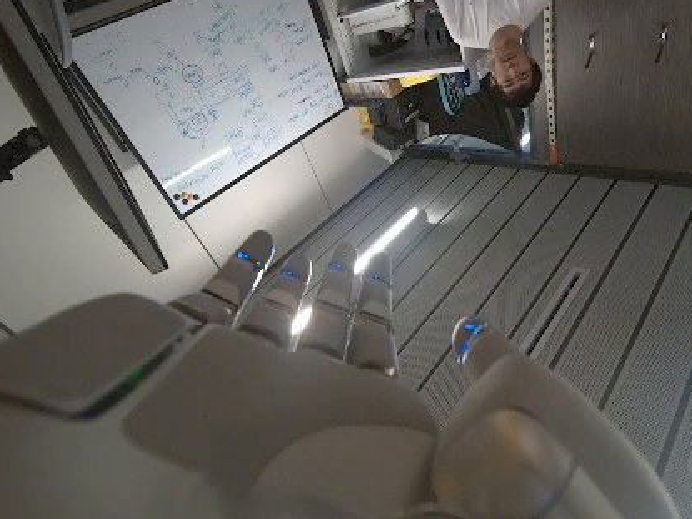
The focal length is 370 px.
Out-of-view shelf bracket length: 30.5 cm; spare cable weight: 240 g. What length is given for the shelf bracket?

The shelf bracket is 30.5 cm long.

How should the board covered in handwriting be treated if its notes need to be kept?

Avoid touching or wiping its surface.

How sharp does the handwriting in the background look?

Blurry and hard to read.

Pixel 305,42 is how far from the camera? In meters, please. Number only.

2.03

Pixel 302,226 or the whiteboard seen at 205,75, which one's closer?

whiteboard seen at 205,75

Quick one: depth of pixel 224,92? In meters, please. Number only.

1.87

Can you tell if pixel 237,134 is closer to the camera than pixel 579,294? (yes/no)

no

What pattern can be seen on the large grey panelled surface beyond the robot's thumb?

It has fine perforations and long dark parallel lines.

